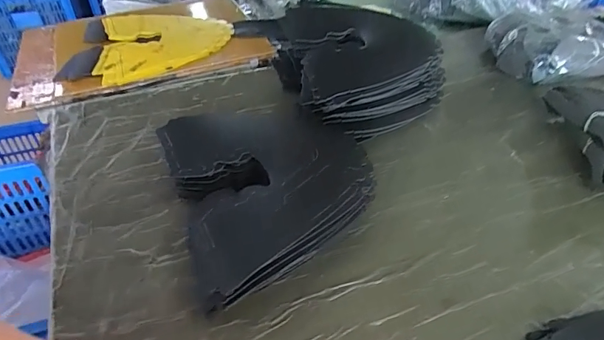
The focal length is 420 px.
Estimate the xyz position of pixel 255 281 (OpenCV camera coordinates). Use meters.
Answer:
(-0.042, 0.102, 0.382)

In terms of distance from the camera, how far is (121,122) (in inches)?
24.82

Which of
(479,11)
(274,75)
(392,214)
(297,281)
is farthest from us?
(479,11)

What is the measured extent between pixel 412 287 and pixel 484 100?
407mm

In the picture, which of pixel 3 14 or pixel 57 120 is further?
pixel 3 14

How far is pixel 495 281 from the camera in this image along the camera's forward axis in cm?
45.2

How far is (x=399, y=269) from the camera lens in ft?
1.512

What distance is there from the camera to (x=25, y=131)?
1.208 metres

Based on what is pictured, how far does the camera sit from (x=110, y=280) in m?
0.434

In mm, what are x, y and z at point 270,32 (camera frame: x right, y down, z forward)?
(-65, -283, 860)

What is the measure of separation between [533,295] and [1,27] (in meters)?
2.310

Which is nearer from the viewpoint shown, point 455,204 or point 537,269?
point 537,269

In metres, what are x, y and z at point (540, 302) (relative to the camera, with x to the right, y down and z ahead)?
(0.247, 0.137, 0.433)

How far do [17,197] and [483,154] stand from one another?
0.903m

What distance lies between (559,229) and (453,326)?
0.663ft

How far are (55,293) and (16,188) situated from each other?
1.825ft

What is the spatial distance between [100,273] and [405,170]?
398mm

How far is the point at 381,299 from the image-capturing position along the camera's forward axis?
43.4 cm

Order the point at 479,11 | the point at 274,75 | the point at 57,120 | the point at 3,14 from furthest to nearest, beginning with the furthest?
the point at 3,14 → the point at 479,11 → the point at 274,75 → the point at 57,120

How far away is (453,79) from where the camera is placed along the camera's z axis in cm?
74.5

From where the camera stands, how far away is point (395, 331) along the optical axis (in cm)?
40.9

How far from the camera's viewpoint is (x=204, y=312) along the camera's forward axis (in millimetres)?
418
